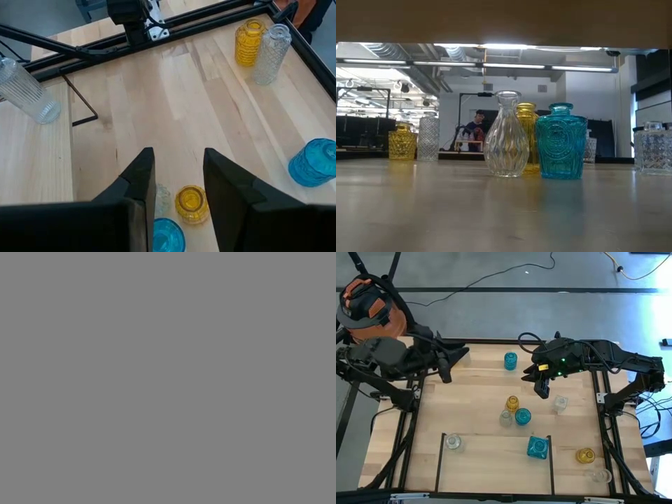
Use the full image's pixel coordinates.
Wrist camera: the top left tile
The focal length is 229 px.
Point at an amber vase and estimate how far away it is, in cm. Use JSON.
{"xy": [249, 42], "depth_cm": 49.9}
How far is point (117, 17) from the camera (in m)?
0.54
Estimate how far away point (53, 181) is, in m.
0.35
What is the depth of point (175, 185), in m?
0.46
